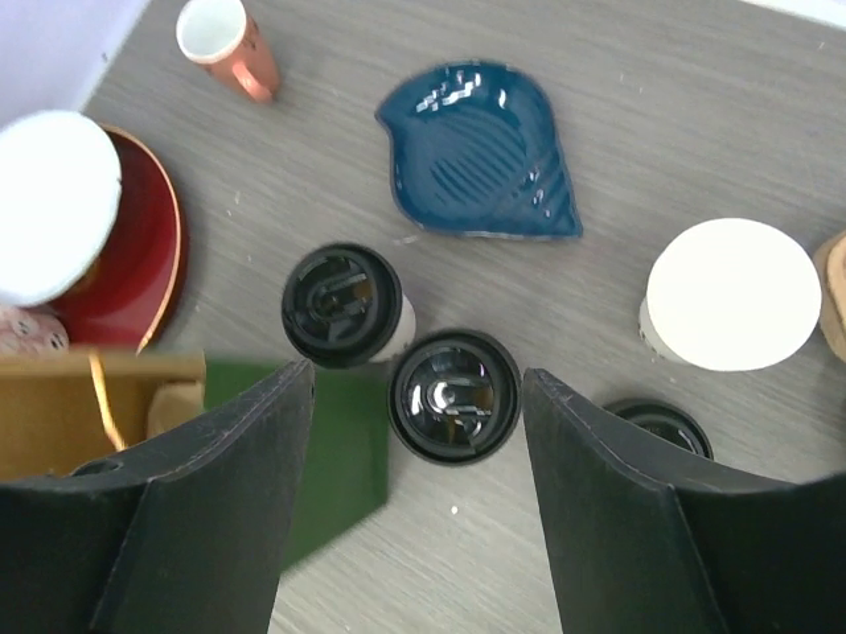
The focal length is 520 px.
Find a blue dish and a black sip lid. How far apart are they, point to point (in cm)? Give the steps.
Blue dish: pixel (477, 171), depth ≈ 45.5 cm
Black sip lid: pixel (662, 419), depth ≈ 36.7 cm
Difference across the image ≈ 23.6 cm
Depth difference = 45.5 - 36.7 = 8.8 cm
Total distance = √(difference across the image² + depth difference²) = √(23.6² + 8.8²) = 25.2 cm
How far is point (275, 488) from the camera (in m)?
0.114
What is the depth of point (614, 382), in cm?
42.0
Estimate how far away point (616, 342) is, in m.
0.425
